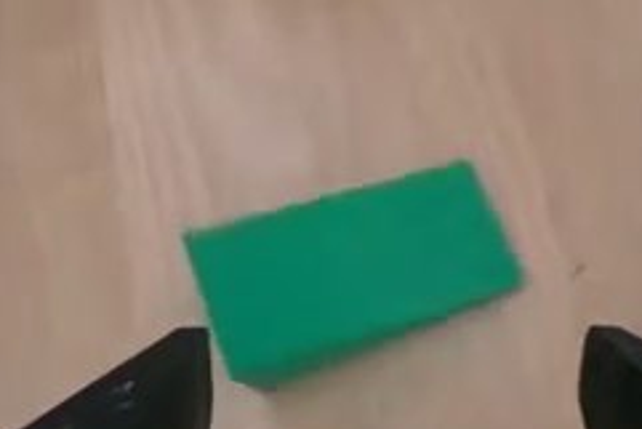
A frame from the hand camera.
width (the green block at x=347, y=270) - 3.0 centimetres
